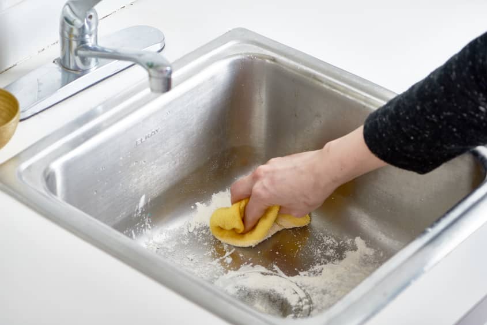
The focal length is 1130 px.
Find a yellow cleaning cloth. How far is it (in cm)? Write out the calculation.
Position in the image: (260, 232)
Endpoints: (210, 226), (309, 222)
Apparent size = sqrt((309 - 210)^2 + (226 - 222)^2) = 99 px
Actual size: about 13.9 cm
Distance from the camera = focal length * actual size / apparent size = 1130 * 13.9 / 99 = 158.7 cm
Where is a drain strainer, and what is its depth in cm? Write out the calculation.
Position in the image: (268, 293)
Endpoints: (218, 279), (312, 306)
Apparent size = sqrt((312 - 218)^2 + (306 - 279)^2) = 98 px
Actual size: about 13.1 cm
Distance from the camera = focal length * actual size / apparent size = 1130 * 13.1 / 98 = 151.1 cm
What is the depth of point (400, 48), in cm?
169.1
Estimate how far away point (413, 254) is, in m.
1.293
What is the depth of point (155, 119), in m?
1.551
